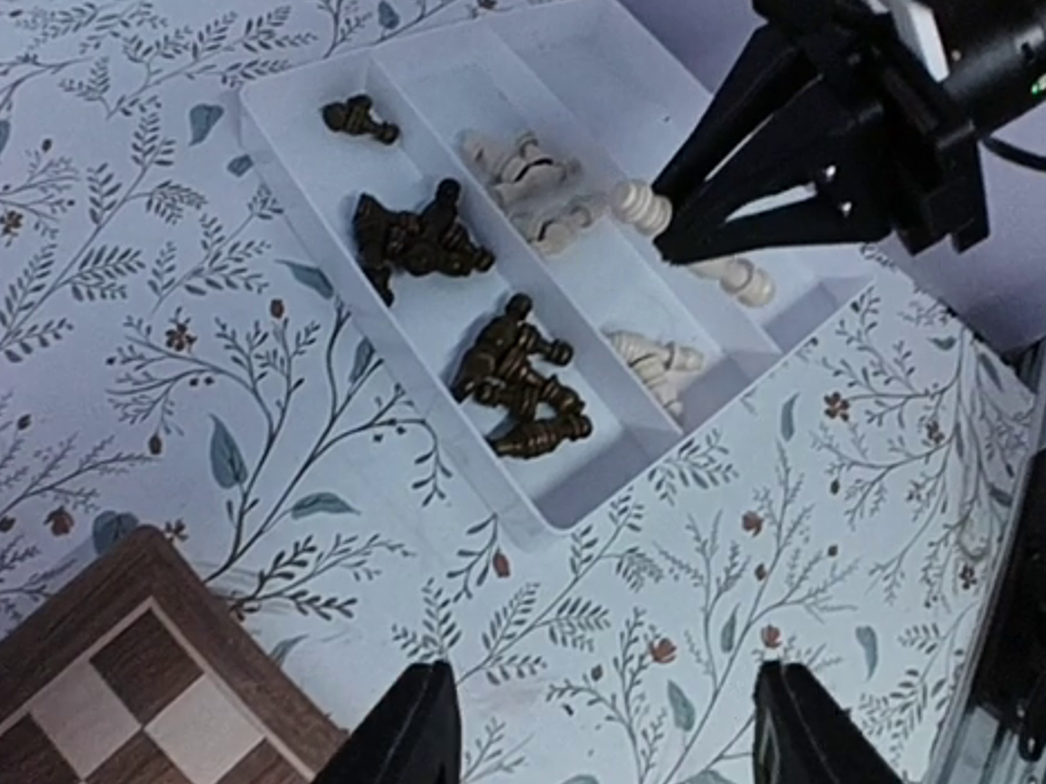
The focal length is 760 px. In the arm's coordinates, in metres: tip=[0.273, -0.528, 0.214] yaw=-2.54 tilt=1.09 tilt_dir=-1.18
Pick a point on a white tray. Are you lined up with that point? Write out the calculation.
White tray: pixel (505, 88)
Going straight down, the gripper lands at: (404, 738)
Error right in the image ≈ 0.011 m
Error up in the image ≈ 0.349 m
Image right, in the arm's axes = (cos(yaw), sin(yaw)) = (cos(-2.54), sin(-2.54)) = (-0.824, -0.566)
Image up, in the arm's axes = (-sin(yaw), cos(yaw)) = (0.566, -0.824)
Move = error right × image right + error up × image up = 0.011 × (-0.824, -0.566) + 0.349 × (0.566, -0.824) = (0.188, -0.294) m
Goal = tip + move = (0.273, -0.528) + (0.188, -0.294) = (0.461, -0.822) m
Distance to move = √(0.188² + (-0.294)²) = 0.349 m
Lined up (within 0.02 m)? 0.349 ≥ 0.02, so no
